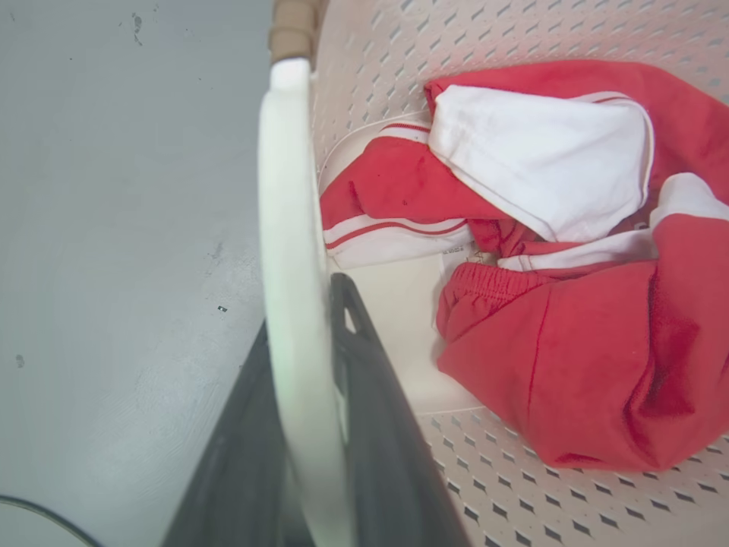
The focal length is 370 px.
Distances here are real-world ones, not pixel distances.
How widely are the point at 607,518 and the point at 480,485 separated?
0.059 m

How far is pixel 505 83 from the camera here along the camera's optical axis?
0.231 metres

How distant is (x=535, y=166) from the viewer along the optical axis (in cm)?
21.8

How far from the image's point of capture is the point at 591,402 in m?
0.199

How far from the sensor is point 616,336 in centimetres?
20.3

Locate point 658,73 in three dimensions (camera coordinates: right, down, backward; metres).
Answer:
(0.179, -0.122, -0.231)

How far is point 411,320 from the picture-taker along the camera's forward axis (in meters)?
0.266

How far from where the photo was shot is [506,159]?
215mm

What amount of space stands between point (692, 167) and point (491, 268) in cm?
12.9

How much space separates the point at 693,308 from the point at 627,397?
0.052m

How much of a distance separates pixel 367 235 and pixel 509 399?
131mm

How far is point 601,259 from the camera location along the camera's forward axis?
231mm

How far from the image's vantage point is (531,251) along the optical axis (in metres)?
0.237

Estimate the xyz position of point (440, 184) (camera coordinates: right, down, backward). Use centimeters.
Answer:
(4.4, -5.2, -22.3)

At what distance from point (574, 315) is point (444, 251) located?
0.090m

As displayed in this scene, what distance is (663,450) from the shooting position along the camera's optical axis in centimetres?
18.8

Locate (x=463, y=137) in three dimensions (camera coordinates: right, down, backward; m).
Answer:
(0.055, -0.076, -0.212)

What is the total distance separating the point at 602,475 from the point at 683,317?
3.64 inches
